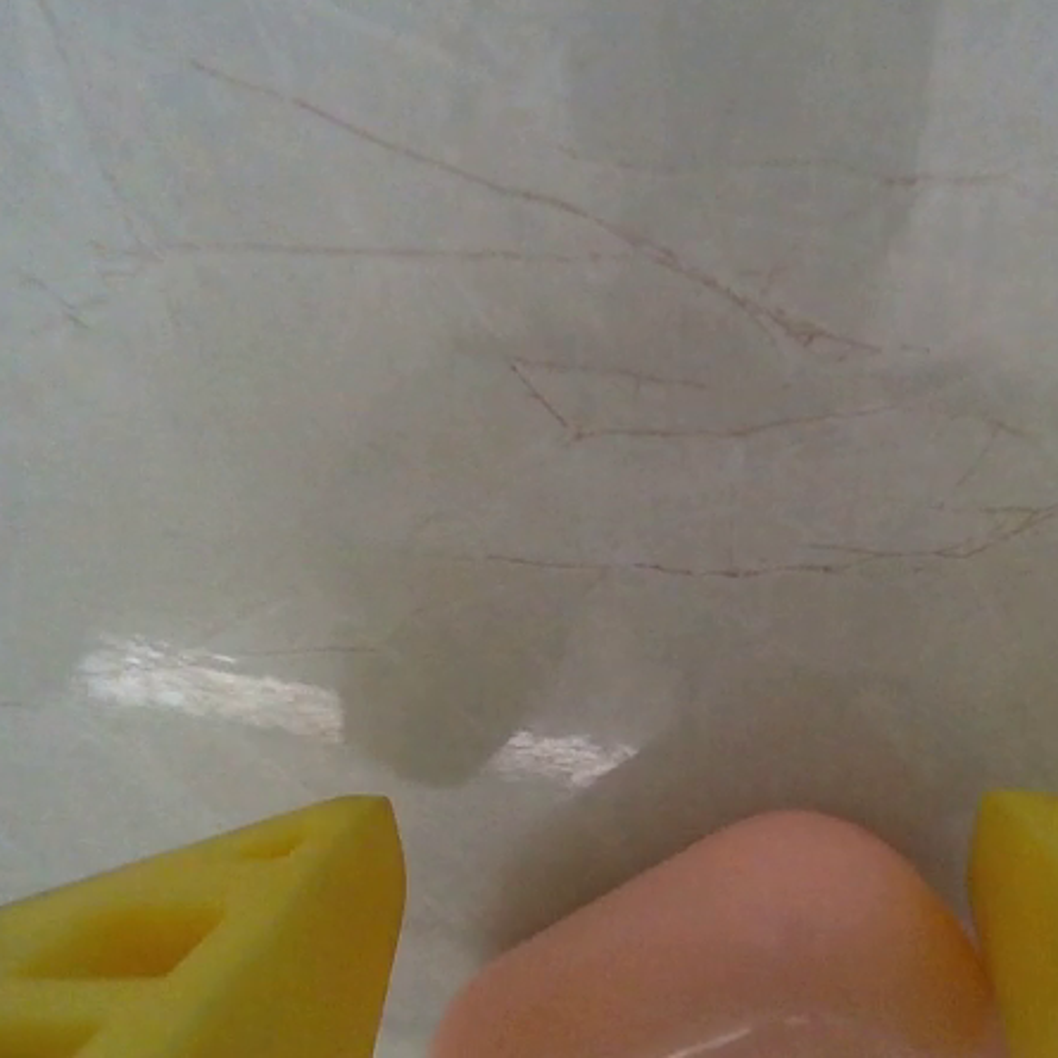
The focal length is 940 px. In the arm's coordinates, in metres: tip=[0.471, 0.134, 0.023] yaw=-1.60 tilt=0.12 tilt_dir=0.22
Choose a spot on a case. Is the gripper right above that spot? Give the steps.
Case: at (726, 940)
Going straight down, the gripper lands at: (681, 843)
Error right in the picture ≈ 0.004 m
Error up in the picture ≈ -0.002 m
Picture right, in the arm's axes = (cos(yaw), sin(yaw)) = (cos(-1.60), sin(-1.60)) = (-0.029, -1.000)
Picture up, in the arm's axes = (-sin(yaw), cos(yaw)) = (1.000, -0.029)
Move = error right * picture right + error up * picture up = 0.004 * (-0.029, -1.000) + (-0.002) * (1.000, -0.029) = (-0.002, -0.004) m
New position = tip + move = (0.471, 0.134) + (-0.002, -0.004) = (0.469, 0.130) m
Length of the move = sqrt((-0.002)^2 + (-0.004)^2) = 0.004 m
Lined up (within 0.02 m)? 0.004 < 0.02, so yes
